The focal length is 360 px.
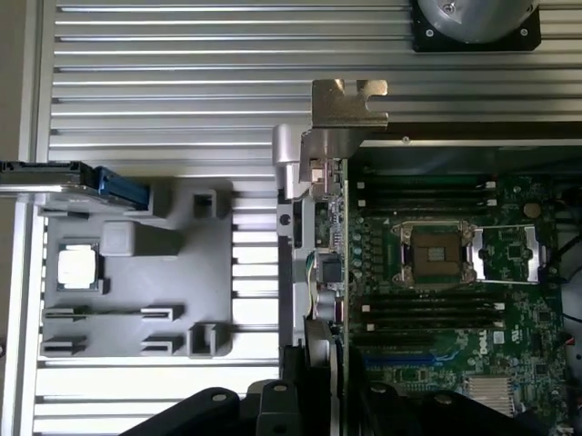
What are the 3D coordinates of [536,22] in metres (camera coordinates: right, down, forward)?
(0.311, -0.252, 0.446)

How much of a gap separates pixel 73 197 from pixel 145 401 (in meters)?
0.255

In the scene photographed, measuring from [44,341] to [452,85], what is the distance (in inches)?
22.57

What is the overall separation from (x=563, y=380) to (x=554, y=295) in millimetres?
93

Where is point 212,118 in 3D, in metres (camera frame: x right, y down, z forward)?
(-0.097, -0.129, 0.444)

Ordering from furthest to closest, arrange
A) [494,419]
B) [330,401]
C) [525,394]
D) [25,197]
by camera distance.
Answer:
[525,394] > [25,197] > [330,401] > [494,419]

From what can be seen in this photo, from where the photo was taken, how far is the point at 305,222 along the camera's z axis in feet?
0.908

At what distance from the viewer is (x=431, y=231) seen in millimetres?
411

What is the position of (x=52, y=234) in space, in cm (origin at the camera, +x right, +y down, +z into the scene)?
(-28.4, 1.5, 42.3)

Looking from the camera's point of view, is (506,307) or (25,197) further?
(506,307)

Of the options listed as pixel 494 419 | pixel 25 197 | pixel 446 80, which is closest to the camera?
pixel 494 419

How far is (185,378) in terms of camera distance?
41.7 centimetres

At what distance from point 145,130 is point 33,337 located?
0.283m

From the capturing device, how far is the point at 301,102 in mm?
446

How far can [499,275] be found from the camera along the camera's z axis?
40.7 cm

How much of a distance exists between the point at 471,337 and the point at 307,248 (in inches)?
10.03

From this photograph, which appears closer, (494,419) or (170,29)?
(494,419)

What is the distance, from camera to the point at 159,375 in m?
0.417

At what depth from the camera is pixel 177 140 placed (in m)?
0.442

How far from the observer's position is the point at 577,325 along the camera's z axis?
1.353ft

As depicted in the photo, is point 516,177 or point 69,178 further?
point 516,177

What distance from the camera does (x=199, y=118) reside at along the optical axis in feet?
1.458

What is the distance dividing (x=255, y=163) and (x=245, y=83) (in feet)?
0.346
